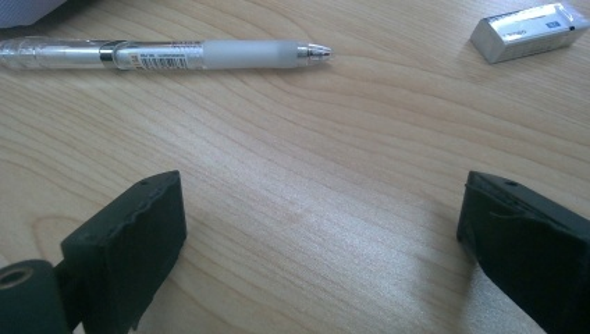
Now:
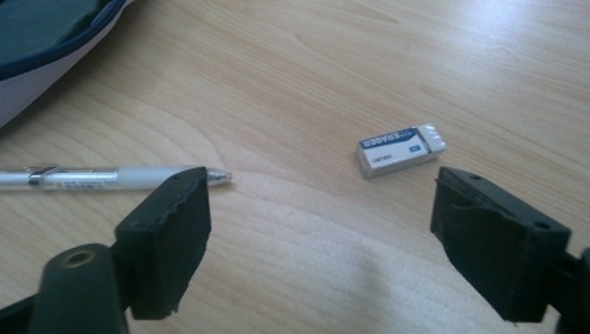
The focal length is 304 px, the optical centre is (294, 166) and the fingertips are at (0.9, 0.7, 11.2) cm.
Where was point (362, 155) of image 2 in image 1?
[487, 32]
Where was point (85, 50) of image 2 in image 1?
out of view
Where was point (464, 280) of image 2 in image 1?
out of view
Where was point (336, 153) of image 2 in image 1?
[448, 40]
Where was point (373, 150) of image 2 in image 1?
[503, 25]
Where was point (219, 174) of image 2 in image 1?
[321, 50]
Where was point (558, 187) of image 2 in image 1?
out of view
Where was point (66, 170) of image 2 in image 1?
[137, 44]
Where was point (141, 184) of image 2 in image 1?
[230, 62]
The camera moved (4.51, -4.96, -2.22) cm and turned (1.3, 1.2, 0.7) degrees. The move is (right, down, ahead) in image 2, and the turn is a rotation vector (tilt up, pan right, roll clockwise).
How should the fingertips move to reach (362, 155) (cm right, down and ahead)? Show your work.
In image 1: (487, 32)
Lens distortion: small
Corrected for the turn = (487, 32) rotated by (-1.3, -1.2, -0.7) degrees = (475, 40)
Disparity in y = 40 − 155 = -115 px
Pixels from centre = 40 − 166 = -126 px
Depth = (focal length × move down − pixels from centre × move ahead) ÷ disparity = (304 × (-4.96) − (-126) × (-2.22)) ÷ (-115) = (-1507.84 − 279.72) ÷ (-115) = -1787.56 ÷ (-115) = 15.5 cm
Right of the camera = (x − centre x) × depth ÷ focal length = (362 − 294) × 15.5 ÷ 304 = 3.5 cm
Down from the camera = (y − centre y) × depth ÷ focal length = (155 − 166) × 15.5 ÷ 304 = -0.6 cm
Offset = (right, down, depth) − fingertips = (3.5, -0.6, 15.5) − (0.9, 0.7, 11.2) = (2.6, -1.3, 4.3) cm
Would the fingertips close on that exact spot? no
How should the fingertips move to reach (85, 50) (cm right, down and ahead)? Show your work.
In image 1: out of view, so can't triangulate
Depth ≈ 17.0 cm
Right of the camera ≈ -11.8 cm
Down from the camera ≈ -6.6 cm
Offset = (right, down, depth) − fingertips = (-11.8, -6.6, 17.0) − (0.9, 0.7, 11.2) = (-12.7, -7.3, 5.8) cm
Would the fingertips close on that exact spot? no
